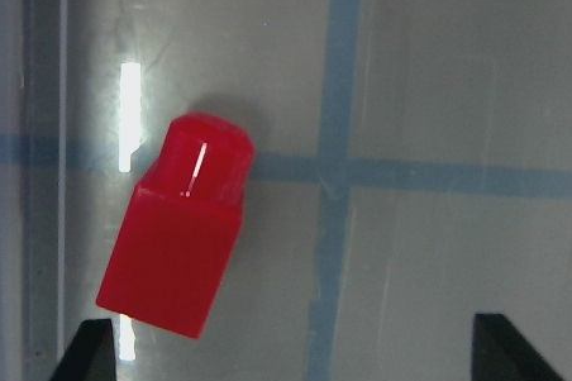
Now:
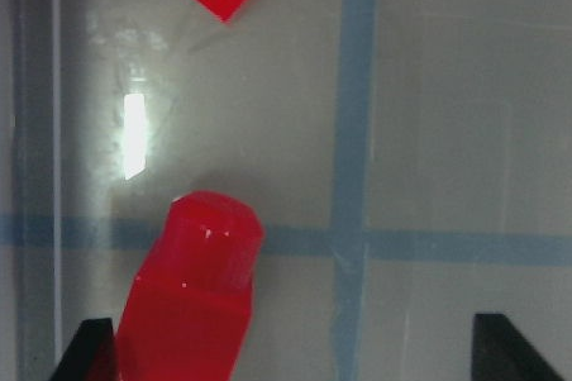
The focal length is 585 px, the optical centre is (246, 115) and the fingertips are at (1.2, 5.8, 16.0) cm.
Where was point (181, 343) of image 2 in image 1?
[177, 248]
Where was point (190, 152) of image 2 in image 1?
[187, 78]
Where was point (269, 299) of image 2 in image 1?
[257, 220]
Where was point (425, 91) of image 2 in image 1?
[413, 28]
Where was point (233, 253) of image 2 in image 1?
[226, 167]
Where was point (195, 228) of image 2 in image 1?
[192, 142]
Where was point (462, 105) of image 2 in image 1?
[449, 43]
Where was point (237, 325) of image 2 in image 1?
[228, 233]
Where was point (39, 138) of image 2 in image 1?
[47, 61]
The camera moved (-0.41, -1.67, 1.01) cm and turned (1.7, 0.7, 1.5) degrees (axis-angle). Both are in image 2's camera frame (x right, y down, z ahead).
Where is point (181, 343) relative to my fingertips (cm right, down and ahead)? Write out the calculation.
In image 1: (177, 248)
Lens distortion: small
Without the rotation = (177, 248) rotated by (-1.7, -0.7, -1.5) degrees = (173, 268)
Shift in y = 268 - 343 = -75 px
Pixels from centre = 268 - 115 = 153 px
Depth = (focal length × move down - pixels from centre × move ahead) / shift = (585 × (-1.67) - 153 × 1.01) / (-75) = (-976.95 - 154.53) / (-75) = -1131.48 / (-75) = 15.1 cm
Right of the camera = (x - centre x) × depth / focal length = (181 - 246) × 15.1 / 585 = -1.7 cm
Down from the camera = (y - centre y) × depth / focal length = (343 - 115) × 15.1 / 585 = 5.9 cm
From the fingertips = (right, down, depth) - fingertips = (-1.7, 5.9, 15.1) - (1.2, 5.8, 16.0) = (-2.9, 0.1, -0.9) cm
Would the fingertips close on that exact spot? maybe
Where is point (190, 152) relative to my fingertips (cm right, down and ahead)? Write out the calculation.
In image 1: (187, 78)
Lens distortion: small
Without the rotation = (187, 78) rotated by (-1.7, -0.7, -1.5) degrees = (179, 97)
Shift in y = 97 - 152 = -55 px
Pixels from centre = 97 - 115 = -18 px
Depth = (focal length × move down - pixels from centre × move ahead) / shift = (585 × (-1.67) - (-18) × 1.01) / (-55) = (-976.95 - (-18.18)) / (-55) = -958.77 / (-55) = 17.4 cm
Right of the camera = (x - centre x) × depth / focal length = (190 - 246) × 17.4 / 585 = -1.7 cm
Down from the camera = (y - centre y) × depth / focal length = (152 - 115) × 17.4 / 585 = 1.1 cm
From the fingertips = (right, down, depth) - fingertips = (-1.7, 1.1, 17.4) - (1.2, 5.8, 16.0) = (-2.9, -4.7, 1.4) cm
Would the fingertips close on that exact spot? no
